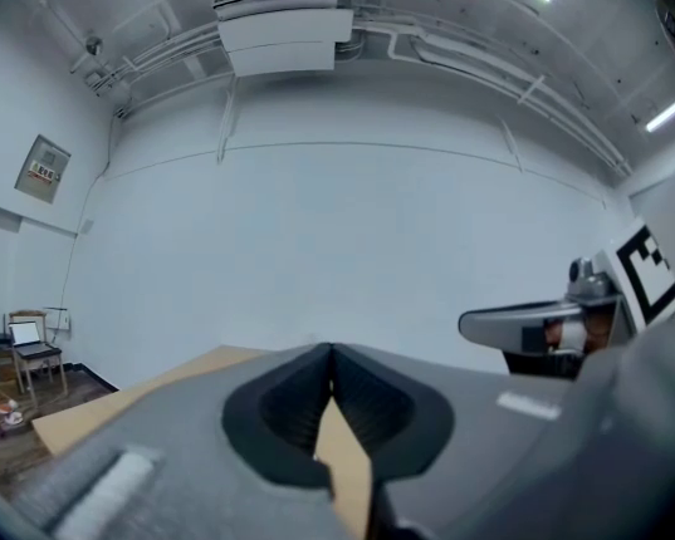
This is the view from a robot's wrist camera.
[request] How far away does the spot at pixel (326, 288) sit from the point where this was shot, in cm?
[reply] About 103.1 cm from the camera.
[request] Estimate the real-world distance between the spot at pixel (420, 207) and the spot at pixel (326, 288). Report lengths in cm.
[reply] Best guess: 77.2 cm.
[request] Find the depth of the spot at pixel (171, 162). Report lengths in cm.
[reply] Around 97.5 cm.
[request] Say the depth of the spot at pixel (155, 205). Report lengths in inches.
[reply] Close to 37.0 in.
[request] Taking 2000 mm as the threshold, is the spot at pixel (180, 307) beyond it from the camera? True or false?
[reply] False.
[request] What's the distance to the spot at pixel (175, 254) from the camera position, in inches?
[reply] That's 37.0 in.
